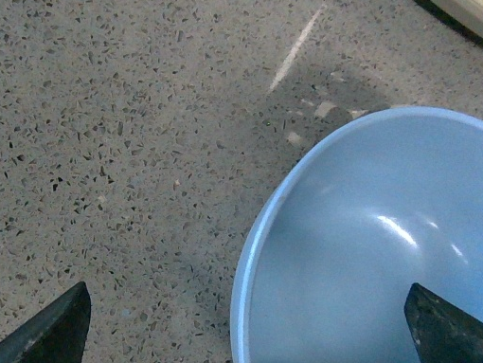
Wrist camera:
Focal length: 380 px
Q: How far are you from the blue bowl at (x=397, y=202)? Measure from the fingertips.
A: 93 mm
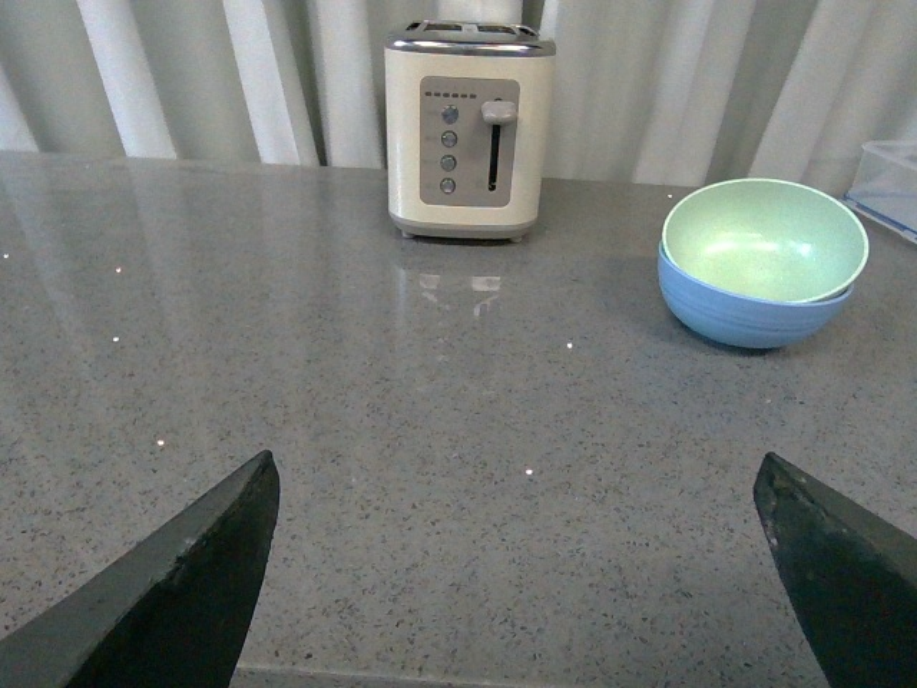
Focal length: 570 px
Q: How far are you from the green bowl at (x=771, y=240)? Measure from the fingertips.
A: 448 mm
